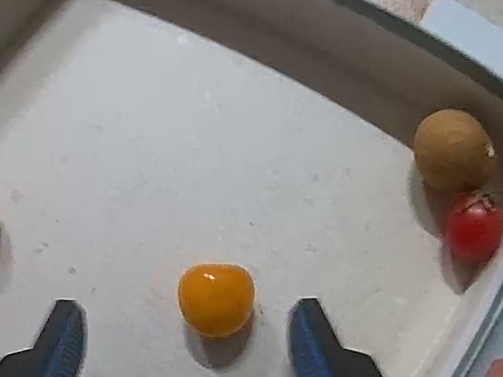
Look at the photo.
Q1. Guess how far the tray seen at x=155, y=99 is from the lens.
A1. Approx. 0.174 meters

Q2. More than 0.04 meters wide: is that true of the yellow cherry tomato seen at x=216, y=293? Yes or no?
A2. No

Q3. Tell me how far into the scene the yellow cherry tomato seen at x=216, y=293 sits, measured from the camera.
A3. Approx. 0.128 meters

Q4. Distance between the tray seen at x=155, y=99 and the yellow cherry tomato seen at x=216, y=293 please
A4. Approx. 0.079 meters

